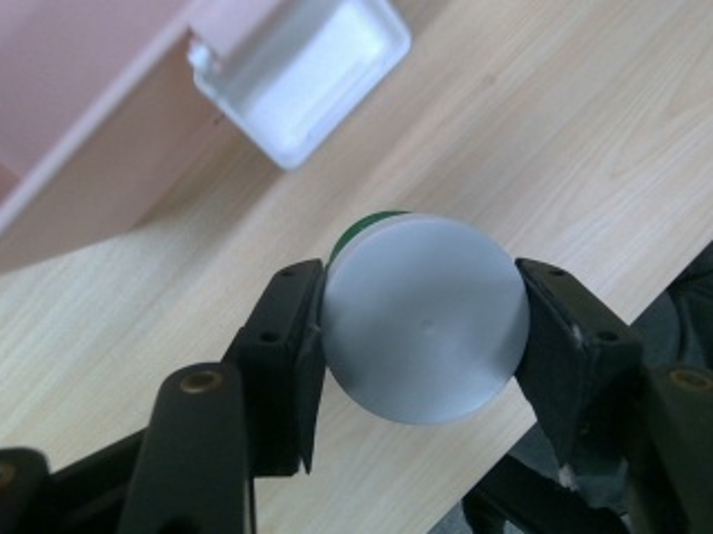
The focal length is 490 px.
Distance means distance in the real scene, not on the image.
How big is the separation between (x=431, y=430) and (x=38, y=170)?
220 mm

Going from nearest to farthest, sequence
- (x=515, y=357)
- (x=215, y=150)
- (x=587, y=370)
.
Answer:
1. (x=587, y=370)
2. (x=515, y=357)
3. (x=215, y=150)

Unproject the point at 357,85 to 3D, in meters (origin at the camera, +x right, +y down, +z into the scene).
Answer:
(0.000, -0.045, 0.120)

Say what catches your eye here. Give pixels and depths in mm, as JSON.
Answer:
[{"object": "jar", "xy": [424, 332], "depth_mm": 90}, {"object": "table", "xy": [569, 123], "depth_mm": 237}]

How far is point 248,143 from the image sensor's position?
0.715ft

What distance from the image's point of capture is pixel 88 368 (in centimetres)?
22.7

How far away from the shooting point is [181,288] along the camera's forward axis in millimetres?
226

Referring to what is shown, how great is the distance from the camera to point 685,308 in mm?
362

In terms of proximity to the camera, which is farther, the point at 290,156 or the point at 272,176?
the point at 272,176

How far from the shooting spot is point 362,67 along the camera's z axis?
0.394 ft

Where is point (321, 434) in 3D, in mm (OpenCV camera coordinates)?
(-17, 87, 249)

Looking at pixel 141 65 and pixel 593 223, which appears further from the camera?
pixel 593 223

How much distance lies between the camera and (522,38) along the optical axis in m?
0.226

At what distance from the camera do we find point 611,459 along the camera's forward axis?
7.5cm

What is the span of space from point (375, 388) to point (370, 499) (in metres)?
0.198

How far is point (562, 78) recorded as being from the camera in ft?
0.763

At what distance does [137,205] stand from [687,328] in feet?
1.269
